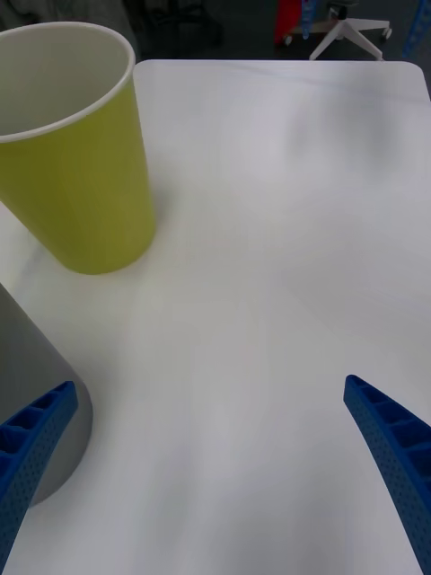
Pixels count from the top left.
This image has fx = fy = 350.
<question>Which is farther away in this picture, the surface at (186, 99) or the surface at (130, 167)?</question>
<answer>the surface at (186, 99)</answer>
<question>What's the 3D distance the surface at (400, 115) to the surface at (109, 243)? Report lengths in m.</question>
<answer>0.556 meters</answer>
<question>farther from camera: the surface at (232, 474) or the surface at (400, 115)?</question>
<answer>the surface at (400, 115)</answer>
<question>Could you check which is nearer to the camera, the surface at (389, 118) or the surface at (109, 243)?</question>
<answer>the surface at (109, 243)</answer>
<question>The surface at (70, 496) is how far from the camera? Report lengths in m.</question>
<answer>0.346 meters</answer>
